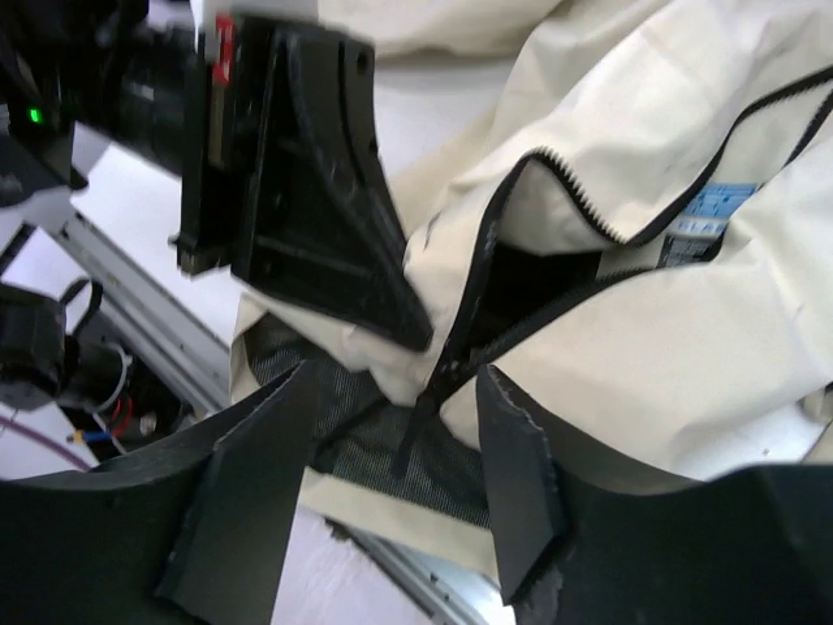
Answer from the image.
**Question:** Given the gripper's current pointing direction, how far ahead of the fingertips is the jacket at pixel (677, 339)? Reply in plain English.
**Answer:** Still 0.046 metres.

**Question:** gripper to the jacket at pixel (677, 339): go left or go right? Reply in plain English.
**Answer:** The jacket at pixel (677, 339)? right.

